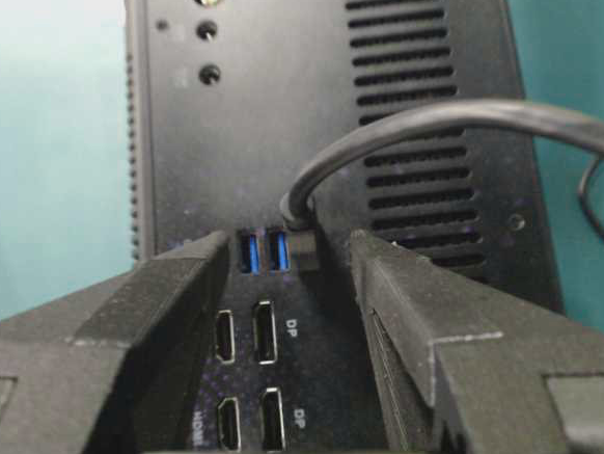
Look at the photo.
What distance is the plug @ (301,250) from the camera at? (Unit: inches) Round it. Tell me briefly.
That's 7 inches.
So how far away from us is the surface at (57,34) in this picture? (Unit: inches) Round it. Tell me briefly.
Roughly 16 inches.
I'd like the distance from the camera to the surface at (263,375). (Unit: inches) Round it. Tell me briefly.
Around 7 inches.
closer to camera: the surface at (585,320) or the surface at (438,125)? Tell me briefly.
The surface at (438,125).
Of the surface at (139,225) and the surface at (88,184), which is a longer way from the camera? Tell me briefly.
The more distant is the surface at (88,184).
